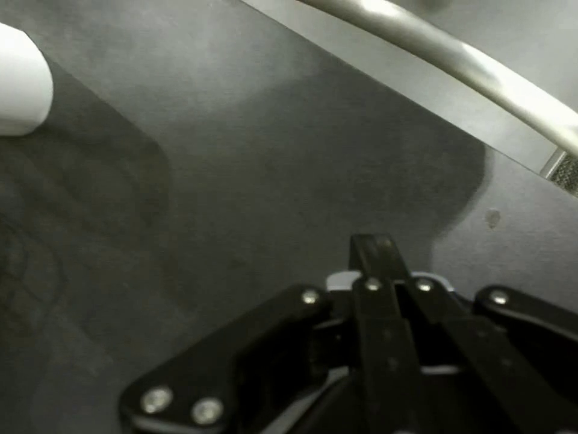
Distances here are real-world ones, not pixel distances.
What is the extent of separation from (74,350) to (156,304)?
75 millimetres

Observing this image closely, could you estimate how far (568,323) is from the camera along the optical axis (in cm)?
10.7

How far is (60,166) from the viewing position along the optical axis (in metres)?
0.299

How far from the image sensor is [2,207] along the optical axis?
1.029 ft

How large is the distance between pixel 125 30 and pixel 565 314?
10.88 inches

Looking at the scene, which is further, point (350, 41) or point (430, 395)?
point (350, 41)

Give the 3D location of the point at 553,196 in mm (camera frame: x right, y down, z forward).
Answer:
(145, -11, 241)

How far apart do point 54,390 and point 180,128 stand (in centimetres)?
21.5

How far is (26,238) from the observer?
1.026ft

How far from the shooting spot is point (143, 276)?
29.8 centimetres

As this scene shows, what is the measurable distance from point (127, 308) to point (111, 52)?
0.168m

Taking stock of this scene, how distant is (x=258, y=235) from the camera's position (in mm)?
278

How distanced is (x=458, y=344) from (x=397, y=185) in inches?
6.80

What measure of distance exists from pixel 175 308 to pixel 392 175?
16.6 centimetres

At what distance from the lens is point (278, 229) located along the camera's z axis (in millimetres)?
275

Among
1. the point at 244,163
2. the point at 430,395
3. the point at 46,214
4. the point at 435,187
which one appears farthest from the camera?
the point at 46,214

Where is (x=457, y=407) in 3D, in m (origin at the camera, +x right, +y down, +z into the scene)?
(0.032, 0.037, 0.084)

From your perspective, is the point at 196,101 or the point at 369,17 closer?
the point at 196,101

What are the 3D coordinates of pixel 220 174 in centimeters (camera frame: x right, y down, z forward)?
(-4.3, -2.7, 27.8)

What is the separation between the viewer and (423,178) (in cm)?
25.4

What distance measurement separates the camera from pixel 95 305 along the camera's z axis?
1.011 feet

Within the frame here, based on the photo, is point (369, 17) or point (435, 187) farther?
point (369, 17)

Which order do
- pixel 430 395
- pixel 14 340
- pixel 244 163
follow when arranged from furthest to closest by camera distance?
pixel 14 340 > pixel 244 163 > pixel 430 395
